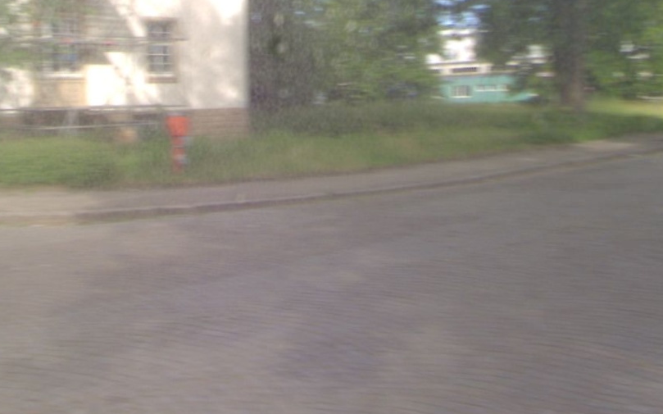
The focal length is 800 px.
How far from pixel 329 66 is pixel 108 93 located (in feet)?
83.7

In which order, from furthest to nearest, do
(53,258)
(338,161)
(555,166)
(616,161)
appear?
(616,161) → (555,166) → (338,161) → (53,258)

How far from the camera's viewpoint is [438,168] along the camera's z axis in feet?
54.2

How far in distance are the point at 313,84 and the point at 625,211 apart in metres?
34.8

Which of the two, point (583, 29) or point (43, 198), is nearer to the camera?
point (43, 198)

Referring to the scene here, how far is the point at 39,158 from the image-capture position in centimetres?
1294

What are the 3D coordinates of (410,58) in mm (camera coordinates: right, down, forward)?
(5862, -10759, 61223)

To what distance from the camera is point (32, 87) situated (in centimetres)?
2403

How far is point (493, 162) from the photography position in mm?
17856

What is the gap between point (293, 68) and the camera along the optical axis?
43.4 m

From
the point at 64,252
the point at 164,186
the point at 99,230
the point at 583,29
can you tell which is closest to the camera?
the point at 64,252

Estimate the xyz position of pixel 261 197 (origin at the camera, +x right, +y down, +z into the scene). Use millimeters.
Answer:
(-1110, -133, 12470)

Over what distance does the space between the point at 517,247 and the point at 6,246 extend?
538 cm

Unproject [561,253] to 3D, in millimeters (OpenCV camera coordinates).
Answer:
(2058, 389, 7814)

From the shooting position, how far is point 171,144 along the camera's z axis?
1537 centimetres

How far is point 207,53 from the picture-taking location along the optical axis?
1159 inches

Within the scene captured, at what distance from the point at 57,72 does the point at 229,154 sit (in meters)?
12.2

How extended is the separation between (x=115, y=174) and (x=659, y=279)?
9.17 metres

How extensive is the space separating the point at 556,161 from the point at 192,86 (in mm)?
15000

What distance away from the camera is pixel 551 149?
69.9 ft

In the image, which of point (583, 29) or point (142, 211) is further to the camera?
point (583, 29)

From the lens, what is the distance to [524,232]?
29.4 feet

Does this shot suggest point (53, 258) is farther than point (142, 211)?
No
